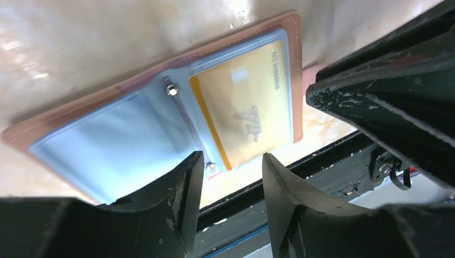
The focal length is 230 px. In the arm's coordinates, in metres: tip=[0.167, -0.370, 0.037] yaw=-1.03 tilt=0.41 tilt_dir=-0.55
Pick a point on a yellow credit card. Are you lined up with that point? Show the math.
Yellow credit card: at (241, 88)
Going straight down, the gripper lands at: (224, 145)
Offset right in the picture ≈ 0.010 m
Offset up in the picture ≈ 0.043 m
Picture right, in the arm's axes = (cos(yaw), sin(yaw)) = (cos(-1.03), sin(-1.03)) = (0.515, -0.857)
Picture up, in the arm's axes = (-sin(yaw), cos(yaw)) = (0.857, 0.515)
Move = offset right × picture right + offset up × picture up = 0.010 × (0.515, -0.857) + 0.043 × (0.857, 0.515) = (0.042, 0.014) m
Goal = tip + move = (0.167, -0.370) + (0.042, 0.014) = (0.209, -0.356) m
Length of the move = √(0.042² + 0.014²) = 0.044 m
Lined up (within 0.02 m)? 0.044 ≥ 0.02, so no
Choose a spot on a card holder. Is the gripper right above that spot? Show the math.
Card holder: at (212, 103)
Going straight down, the gripper lands at: (224, 145)
Offset right in the picture ≈ -0.006 m
Offset up in the picture ≈ 0.036 m
Picture right, in the arm's axes = (cos(yaw), sin(yaw)) = (cos(-1.03), sin(-1.03)) = (0.515, -0.857)
Picture up, in the arm's axes = (-sin(yaw), cos(yaw)) = (0.857, 0.515)
Move = offset right × picture right + offset up × picture up = -0.006 × (0.515, -0.857) + 0.036 × (0.857, 0.515) = (0.028, 0.024) m
Goal = tip + move = (0.167, -0.370) + (0.028, 0.024) = (0.195, -0.346) m
Length of the move = √(0.028² + 0.024²) = 0.037 m
Lined up (within 0.02 m)? 0.037 ≥ 0.02, so no
